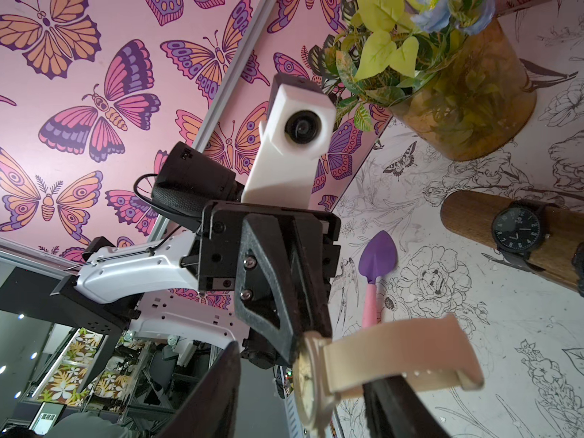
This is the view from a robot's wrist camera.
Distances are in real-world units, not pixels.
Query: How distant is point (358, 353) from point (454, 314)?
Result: About 12 in.
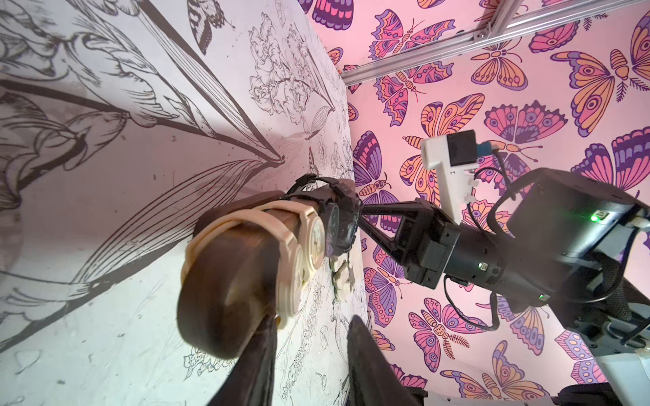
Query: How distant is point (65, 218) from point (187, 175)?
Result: About 3 in.
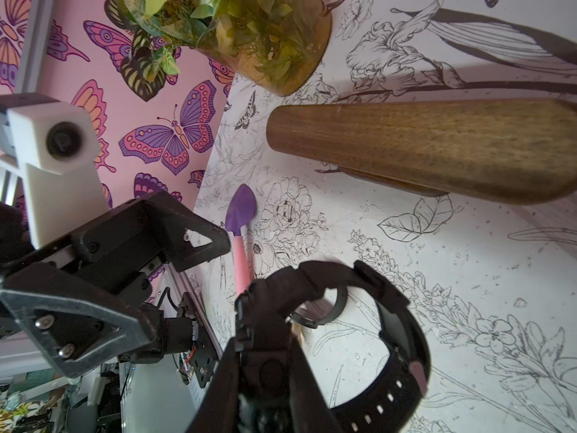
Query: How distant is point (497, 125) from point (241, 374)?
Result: About 6 in.
